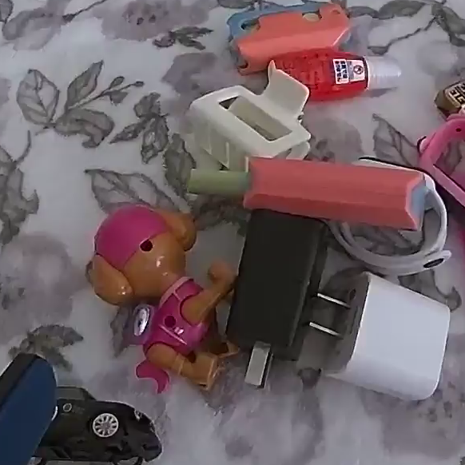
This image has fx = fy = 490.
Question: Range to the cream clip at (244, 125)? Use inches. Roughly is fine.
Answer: 9 in

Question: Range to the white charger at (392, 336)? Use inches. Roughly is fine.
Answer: 7 in

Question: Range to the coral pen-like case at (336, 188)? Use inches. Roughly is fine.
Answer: 7 in

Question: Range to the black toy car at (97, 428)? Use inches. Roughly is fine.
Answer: 6 in

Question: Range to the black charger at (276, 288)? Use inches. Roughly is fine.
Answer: 7 in

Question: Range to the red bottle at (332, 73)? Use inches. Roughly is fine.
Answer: 10 in

